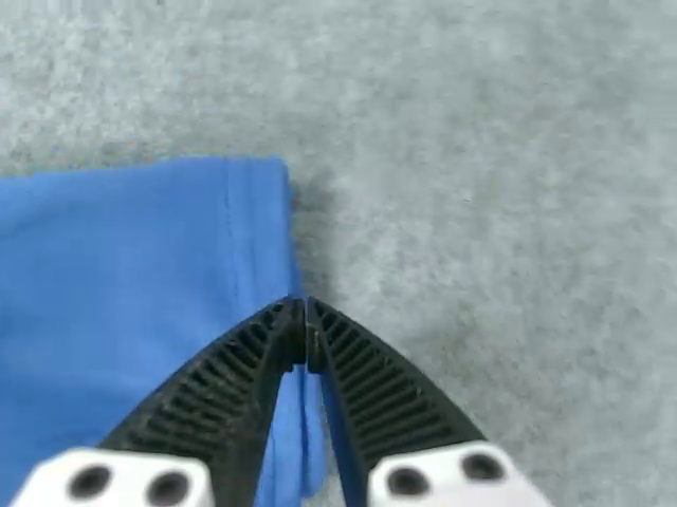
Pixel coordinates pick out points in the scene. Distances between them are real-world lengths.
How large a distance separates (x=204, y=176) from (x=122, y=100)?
0.138 feet

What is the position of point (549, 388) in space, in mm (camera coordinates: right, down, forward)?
(95, 62, 214)

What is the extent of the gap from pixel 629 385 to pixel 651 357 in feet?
0.051

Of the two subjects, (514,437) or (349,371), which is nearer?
(349,371)

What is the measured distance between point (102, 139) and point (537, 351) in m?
0.196

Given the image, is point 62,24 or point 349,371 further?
point 62,24

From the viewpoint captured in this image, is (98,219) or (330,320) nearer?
(330,320)

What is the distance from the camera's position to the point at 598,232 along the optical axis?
0.202 metres

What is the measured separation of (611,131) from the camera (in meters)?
0.195

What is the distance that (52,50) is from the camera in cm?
17.0

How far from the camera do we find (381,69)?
0.182m

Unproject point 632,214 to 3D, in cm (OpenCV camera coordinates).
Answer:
(12.5, -1.4, 20.2)

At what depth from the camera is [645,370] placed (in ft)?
0.711

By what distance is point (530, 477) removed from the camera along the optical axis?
0.221 m

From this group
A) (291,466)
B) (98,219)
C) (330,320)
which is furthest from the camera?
(291,466)

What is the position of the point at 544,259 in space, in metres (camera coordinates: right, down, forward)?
(0.088, 0.005, 0.202)

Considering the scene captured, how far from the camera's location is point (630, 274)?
0.679 feet

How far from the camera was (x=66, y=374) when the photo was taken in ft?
0.570

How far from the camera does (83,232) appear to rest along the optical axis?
0.168 m

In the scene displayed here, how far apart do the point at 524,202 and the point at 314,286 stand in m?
0.092

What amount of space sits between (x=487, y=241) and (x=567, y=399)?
8.4cm

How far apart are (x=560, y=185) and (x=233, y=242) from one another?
0.436ft

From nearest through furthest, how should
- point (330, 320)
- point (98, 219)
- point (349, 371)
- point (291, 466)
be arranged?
point (349, 371), point (330, 320), point (98, 219), point (291, 466)
